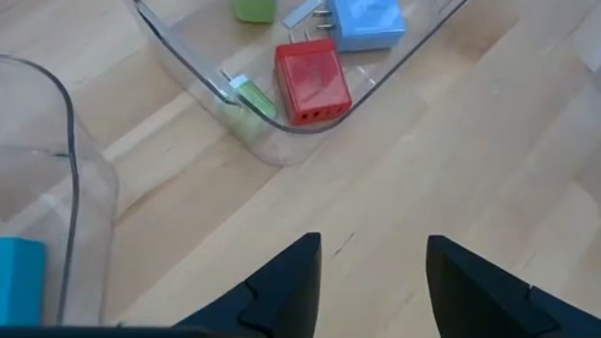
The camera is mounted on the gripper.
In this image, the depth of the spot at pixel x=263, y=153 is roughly 12.1 inches.
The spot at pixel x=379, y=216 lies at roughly 12.2 inches from the camera.
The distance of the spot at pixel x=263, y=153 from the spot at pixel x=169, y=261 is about 4.0 inches.
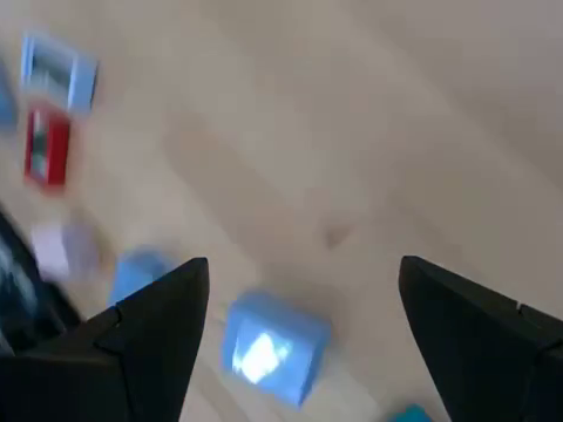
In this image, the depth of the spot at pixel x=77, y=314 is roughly 13.2 inches.
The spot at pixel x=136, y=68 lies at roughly 9.7 inches from the camera.
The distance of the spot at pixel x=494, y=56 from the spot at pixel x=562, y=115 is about 1.4 inches.
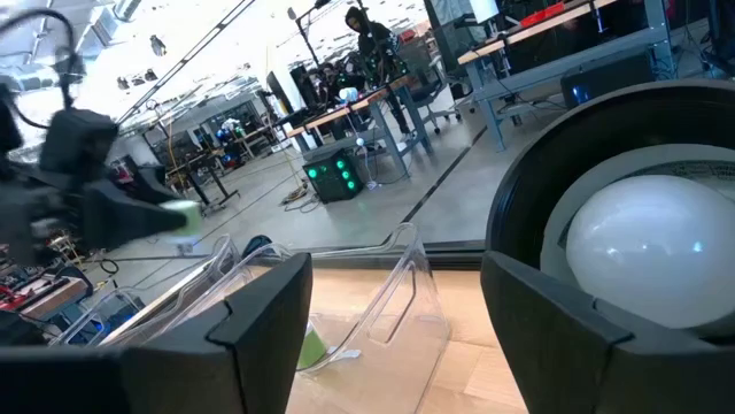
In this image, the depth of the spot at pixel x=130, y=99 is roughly 190.3 inches.
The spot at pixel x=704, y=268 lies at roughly 4.9 inches from the camera.
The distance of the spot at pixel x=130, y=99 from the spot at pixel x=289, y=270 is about 228.9 inches.
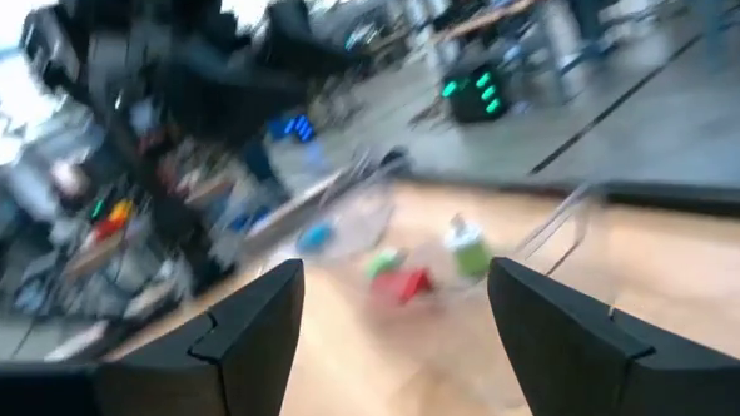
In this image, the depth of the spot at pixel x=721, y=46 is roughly 99.8 inches.
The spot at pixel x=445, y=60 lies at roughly 141.4 inches from the camera.
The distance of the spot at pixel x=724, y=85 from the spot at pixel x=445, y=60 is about 77.0 inches.
